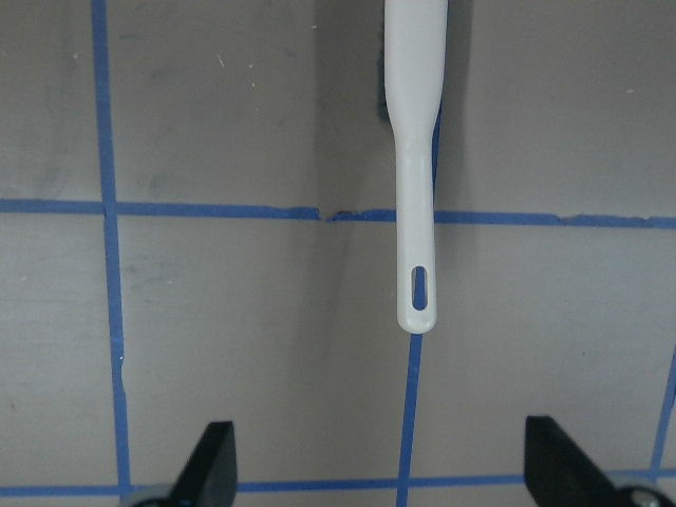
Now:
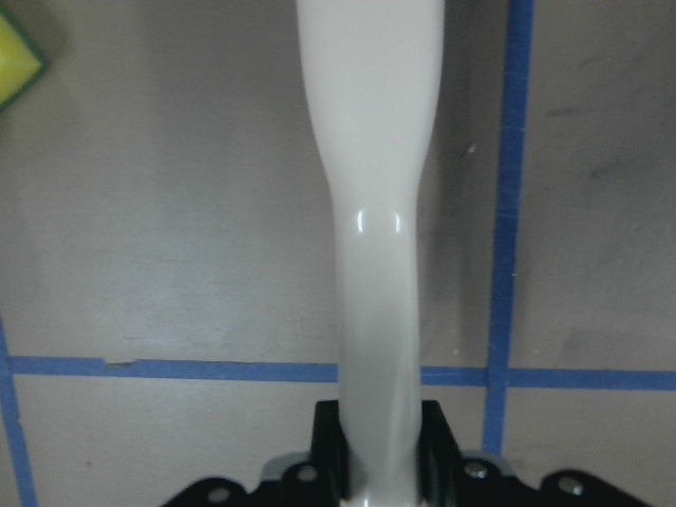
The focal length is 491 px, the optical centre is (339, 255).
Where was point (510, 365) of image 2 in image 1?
[117, 199]
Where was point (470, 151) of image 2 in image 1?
[72, 55]
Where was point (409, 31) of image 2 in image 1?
out of view
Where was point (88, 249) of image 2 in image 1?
out of view
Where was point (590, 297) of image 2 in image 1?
[161, 153]
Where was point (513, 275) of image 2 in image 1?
[110, 137]
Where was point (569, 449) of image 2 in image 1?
[165, 259]
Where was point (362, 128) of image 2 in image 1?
out of view
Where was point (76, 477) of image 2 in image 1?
out of view
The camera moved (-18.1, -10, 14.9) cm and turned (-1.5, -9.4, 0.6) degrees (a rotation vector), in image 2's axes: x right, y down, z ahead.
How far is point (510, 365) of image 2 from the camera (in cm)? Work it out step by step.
Same point in image 1: (117, 199)
Lens distortion: small
Without the rotation = (117, 199) rotated by (1.5, 9.4, -0.6) degrees = (207, 191)
Disparity in x = 207 - 510 = -303 px
Pixels from centre = 207 - 339 = -132 px
Depth = (focal length * move right - pixels from centre * move ahead) / disparity = (491 * (-18.1) - (-132) * 14.9) / (-303) = (-8887.1 - (-1966.8)) / (-303) = -6920.3 / (-303) = 22.8 cm
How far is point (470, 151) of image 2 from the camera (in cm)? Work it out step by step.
Same point in image 1: (72, 55)
Lens distortion: small
Without the rotation = (72, 55) rotated by (1.5, 9.4, -0.6) degrees = (165, 57)
Disparity in x = 165 - 470 = -305 px
Pixels from centre = 165 - 339 = -174 px
Depth = (focal length * move right - pixels from centre * move ahead) / disparity = (491 * (-18.1) - (-174) * 14.9) / (-305) = (-8887.1 - (-2592.6)) / (-305) = -6294.5 / (-305) = 20.6 cm
